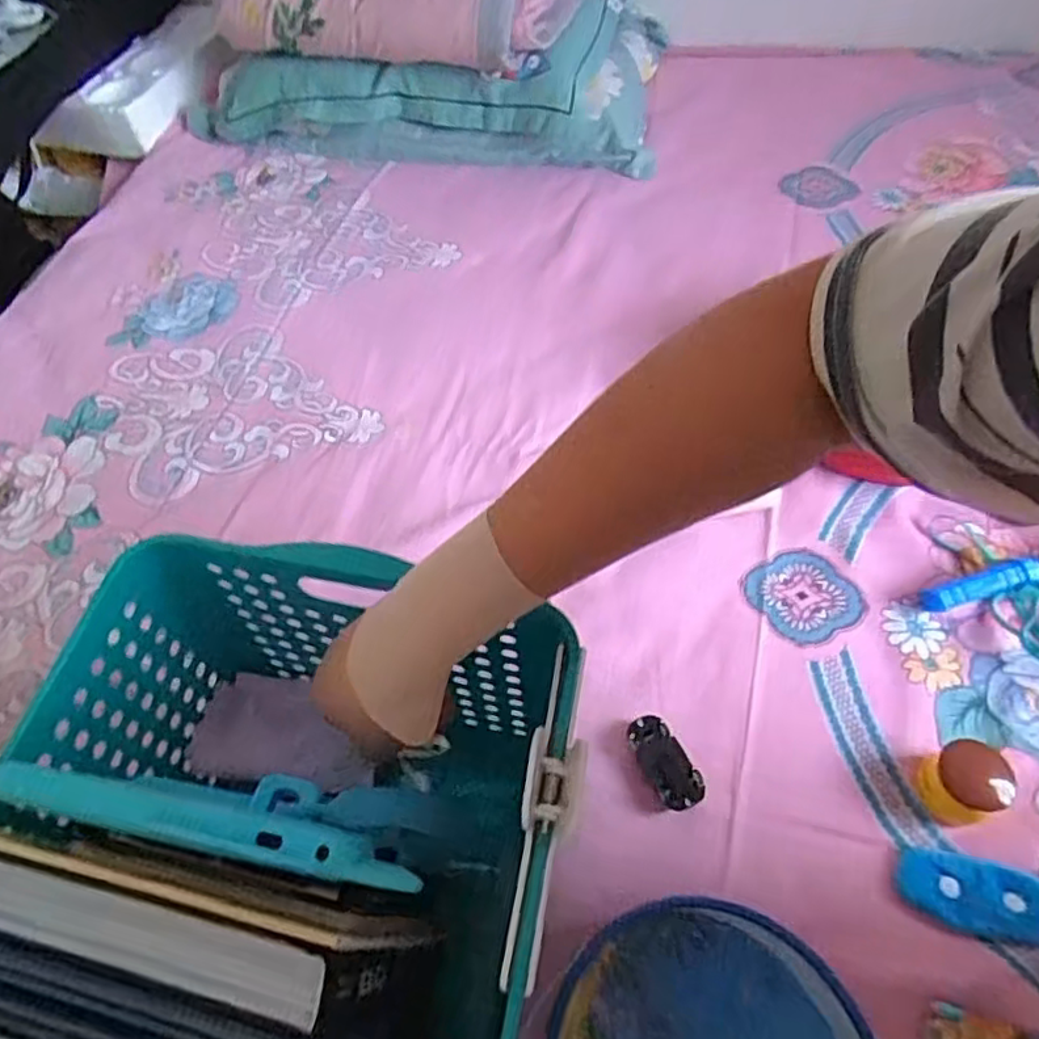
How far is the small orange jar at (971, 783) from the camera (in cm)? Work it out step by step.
Edge pixels: (912, 782), (1016, 782)
Physical size ≈ 7.1 cm
Size in pixels = 1016 - 912 = 104 px
Focal length ≈ 740 px
Depth = focal length * physical size / size in pixels = 740 * 7.1 / 104 = 50.5 cm
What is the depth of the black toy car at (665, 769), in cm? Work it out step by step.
Edge pixels: (632, 720), (693, 807)
Physical size ≈ 7.7 cm
Size in pixels = sqrt((693 - 632)^2 + (807 - 720)^2) = 106 px
Depth = focal length * physical size / size in pixels = 740 * 7.7 / 106 = 53.8 cm
